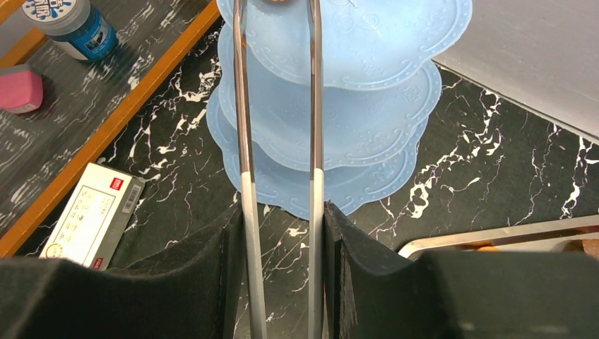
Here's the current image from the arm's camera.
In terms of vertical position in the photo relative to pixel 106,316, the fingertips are further up.
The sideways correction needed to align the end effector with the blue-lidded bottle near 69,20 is 9 in to the left.
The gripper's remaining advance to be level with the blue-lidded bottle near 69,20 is 10 in.
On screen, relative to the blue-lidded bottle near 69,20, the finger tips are lower.
